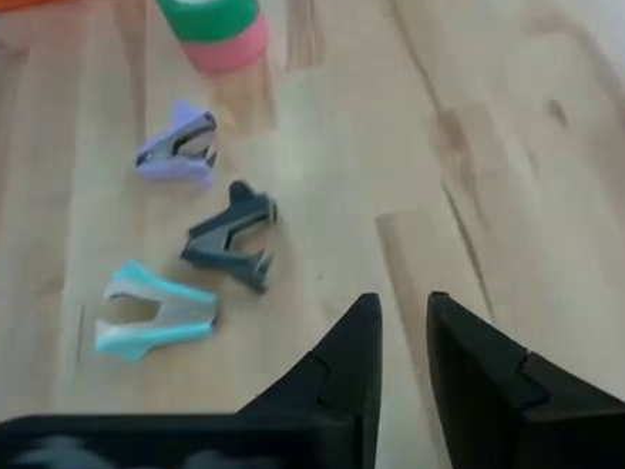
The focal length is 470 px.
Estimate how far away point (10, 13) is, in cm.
37.3
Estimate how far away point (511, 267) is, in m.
0.244
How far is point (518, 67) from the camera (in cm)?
30.7
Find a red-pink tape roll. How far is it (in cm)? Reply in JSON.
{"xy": [218, 57], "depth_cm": 31.3}
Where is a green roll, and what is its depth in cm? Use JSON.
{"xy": [208, 12], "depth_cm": 28.6}
